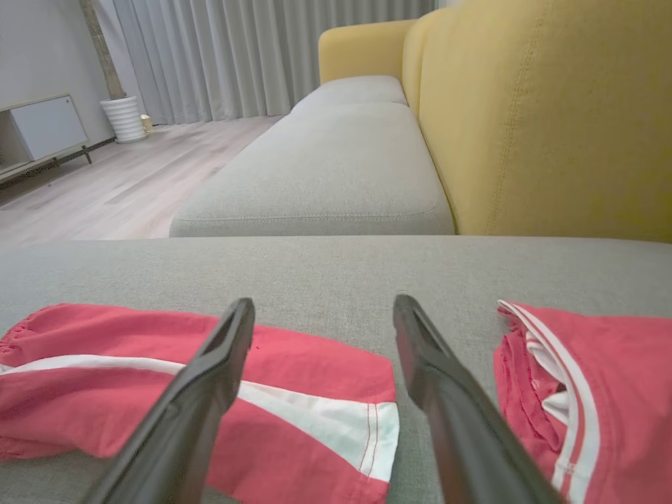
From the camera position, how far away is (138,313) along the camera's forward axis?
25.6 centimetres

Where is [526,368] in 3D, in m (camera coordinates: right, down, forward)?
(0.133, 0.082, 0.239)

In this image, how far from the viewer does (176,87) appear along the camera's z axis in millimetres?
3709

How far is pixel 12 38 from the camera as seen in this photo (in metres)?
2.334

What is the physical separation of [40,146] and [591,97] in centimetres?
288.9

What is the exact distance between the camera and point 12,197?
206.5 centimetres

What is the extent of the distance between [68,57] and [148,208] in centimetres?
218.4

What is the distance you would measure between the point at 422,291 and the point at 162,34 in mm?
4261

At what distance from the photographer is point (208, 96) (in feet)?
12.232

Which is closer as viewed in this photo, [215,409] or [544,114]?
[215,409]

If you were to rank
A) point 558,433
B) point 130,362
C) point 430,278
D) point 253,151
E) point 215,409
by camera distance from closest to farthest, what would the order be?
1. point 215,409
2. point 558,433
3. point 130,362
4. point 430,278
5. point 253,151

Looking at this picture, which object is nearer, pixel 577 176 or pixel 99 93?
pixel 577 176

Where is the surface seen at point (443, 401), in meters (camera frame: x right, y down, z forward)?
(0.023, 0.032, 0.071)

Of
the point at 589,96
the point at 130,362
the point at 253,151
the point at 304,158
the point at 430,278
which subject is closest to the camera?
the point at 130,362

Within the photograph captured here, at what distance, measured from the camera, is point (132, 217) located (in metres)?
1.595

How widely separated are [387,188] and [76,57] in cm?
353.3

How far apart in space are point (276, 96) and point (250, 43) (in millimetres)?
518

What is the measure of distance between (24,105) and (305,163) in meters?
2.400

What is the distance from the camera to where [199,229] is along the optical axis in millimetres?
657

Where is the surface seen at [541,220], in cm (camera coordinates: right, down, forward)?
(30.4, -4.5, 52.7)

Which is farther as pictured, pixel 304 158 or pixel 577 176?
pixel 304 158

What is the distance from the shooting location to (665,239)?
52.0 centimetres

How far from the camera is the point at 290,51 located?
345.6cm
